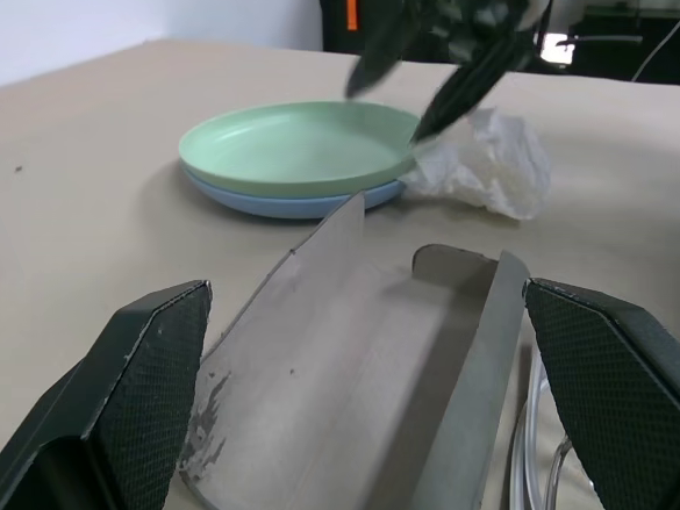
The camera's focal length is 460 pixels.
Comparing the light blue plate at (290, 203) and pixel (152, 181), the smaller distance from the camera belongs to the light blue plate at (290, 203).
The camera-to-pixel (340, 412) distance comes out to 17.7 cm.
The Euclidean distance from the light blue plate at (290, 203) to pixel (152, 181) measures 13.5 cm.
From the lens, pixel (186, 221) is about 29.0 cm away.
